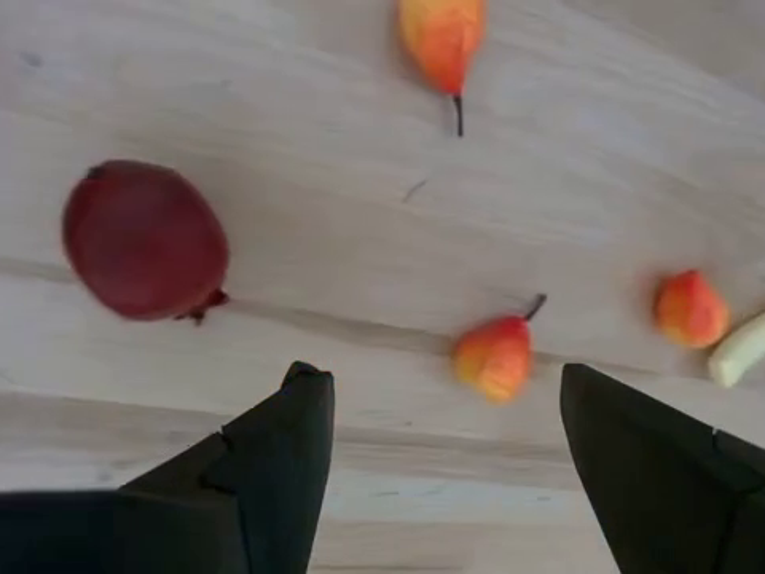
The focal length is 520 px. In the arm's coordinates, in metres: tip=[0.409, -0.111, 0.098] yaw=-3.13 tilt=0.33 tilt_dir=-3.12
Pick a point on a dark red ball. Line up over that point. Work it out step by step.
Dark red ball: pixel (144, 239)
Spot straight below the gripper: (338, 258)
Offset right in the image ≈ -0.062 m
Offset up in the image ≈ 0.022 m
Image right, in the arm's axes = (cos(yaw), sin(yaw)) = (cos(-3.13), sin(-3.13)) = (-1.000, -0.012)
Image up, in the arm's axes = (-sin(yaw), cos(yaw)) = (0.012, -1.000)
Move = offset right * image right + offset up * image up = -0.062 * (-1.000, -0.012) + 0.022 * (0.012, -1.000) = (0.062, -0.021) m
New position = tip + move = (0.409, -0.111) + (0.062, -0.021) = (0.471, -0.132) m
Distance to move = sqrt(0.062^2 + (-0.021)^2) = 0.065 m
Lined up to begin with (within 0.02 m)? 0.065 >= 0.02, so no
